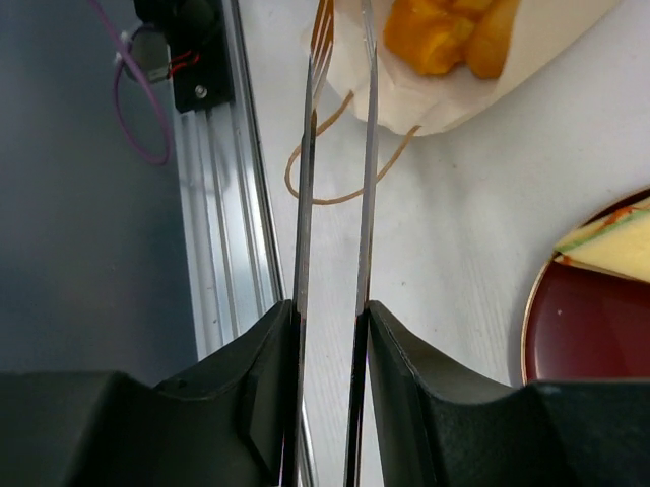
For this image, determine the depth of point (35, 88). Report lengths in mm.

521

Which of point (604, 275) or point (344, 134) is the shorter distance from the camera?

point (604, 275)

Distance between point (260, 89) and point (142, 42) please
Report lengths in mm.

180

